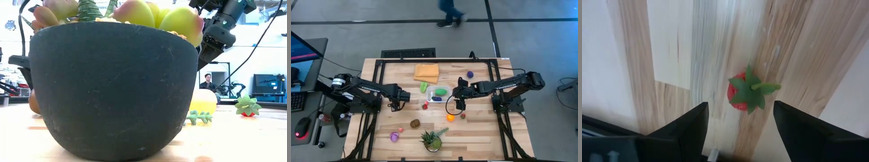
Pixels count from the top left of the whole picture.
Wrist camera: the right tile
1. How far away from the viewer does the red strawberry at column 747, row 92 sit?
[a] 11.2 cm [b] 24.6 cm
a
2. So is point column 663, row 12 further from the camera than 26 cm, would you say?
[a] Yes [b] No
b
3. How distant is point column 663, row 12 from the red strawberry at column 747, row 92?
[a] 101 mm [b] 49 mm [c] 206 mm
a
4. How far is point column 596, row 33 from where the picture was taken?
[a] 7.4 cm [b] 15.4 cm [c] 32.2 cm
b
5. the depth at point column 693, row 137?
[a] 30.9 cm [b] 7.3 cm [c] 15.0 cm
b
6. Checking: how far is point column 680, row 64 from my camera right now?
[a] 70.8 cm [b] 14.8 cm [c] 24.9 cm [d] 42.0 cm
b
